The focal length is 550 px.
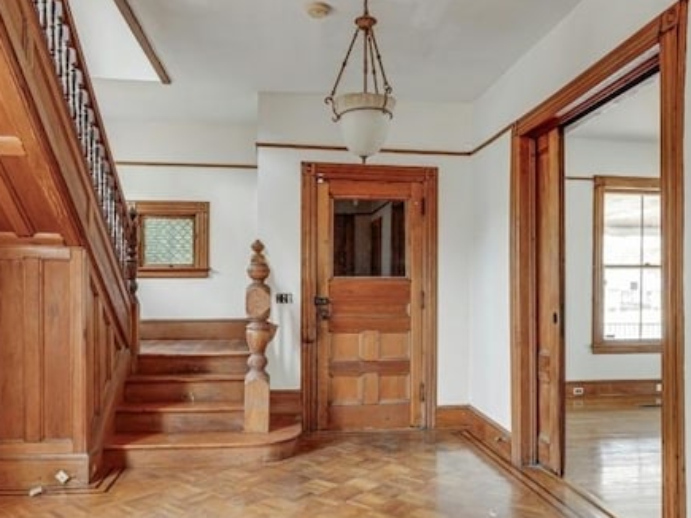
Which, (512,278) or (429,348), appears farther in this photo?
(429,348)

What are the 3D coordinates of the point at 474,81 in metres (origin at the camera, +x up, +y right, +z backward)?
(1.40, 1.02, -4.39)

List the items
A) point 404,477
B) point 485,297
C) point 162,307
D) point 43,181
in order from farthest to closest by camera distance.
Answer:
point 162,307 → point 485,297 → point 404,477 → point 43,181

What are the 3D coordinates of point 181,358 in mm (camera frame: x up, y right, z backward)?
(-818, -1333, -4543)

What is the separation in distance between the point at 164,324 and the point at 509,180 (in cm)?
378

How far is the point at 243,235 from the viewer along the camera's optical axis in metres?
5.99

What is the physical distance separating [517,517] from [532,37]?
2.92 m

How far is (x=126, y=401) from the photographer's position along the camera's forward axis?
426 cm

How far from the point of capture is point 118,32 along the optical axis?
4237mm

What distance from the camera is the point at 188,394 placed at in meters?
4.33

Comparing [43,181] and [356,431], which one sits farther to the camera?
[356,431]

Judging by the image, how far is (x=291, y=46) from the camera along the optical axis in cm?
384

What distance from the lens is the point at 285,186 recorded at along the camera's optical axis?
4746mm

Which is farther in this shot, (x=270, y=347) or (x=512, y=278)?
(x=270, y=347)

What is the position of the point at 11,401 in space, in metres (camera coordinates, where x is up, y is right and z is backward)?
(-0.88, -2.04, -3.44)

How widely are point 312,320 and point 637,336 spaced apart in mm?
3707

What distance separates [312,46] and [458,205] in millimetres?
1885

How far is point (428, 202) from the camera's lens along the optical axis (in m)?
4.85

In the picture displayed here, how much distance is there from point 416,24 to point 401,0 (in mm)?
311

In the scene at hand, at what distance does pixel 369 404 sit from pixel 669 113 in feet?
10.8

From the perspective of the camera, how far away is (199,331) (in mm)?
5851

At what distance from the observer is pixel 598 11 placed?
9.70 feet

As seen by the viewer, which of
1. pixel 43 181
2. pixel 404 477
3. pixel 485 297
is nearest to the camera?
pixel 43 181
